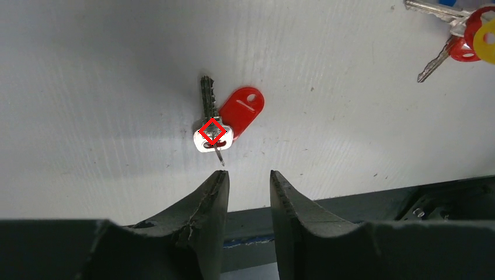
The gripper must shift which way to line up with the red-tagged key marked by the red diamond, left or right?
left

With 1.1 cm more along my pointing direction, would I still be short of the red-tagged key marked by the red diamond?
yep

